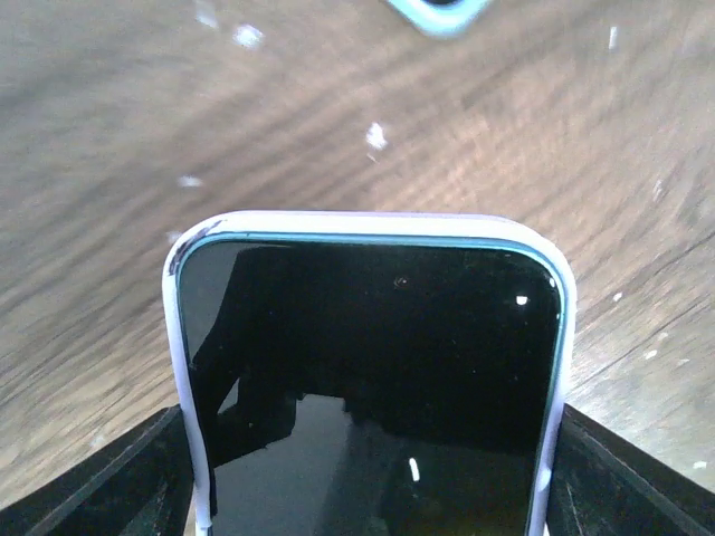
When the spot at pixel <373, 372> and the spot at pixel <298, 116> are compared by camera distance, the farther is the spot at pixel <298, 116>.
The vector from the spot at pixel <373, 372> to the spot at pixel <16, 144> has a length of 18.2 centimetres.
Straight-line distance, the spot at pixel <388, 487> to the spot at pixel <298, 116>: 14.2 centimetres.
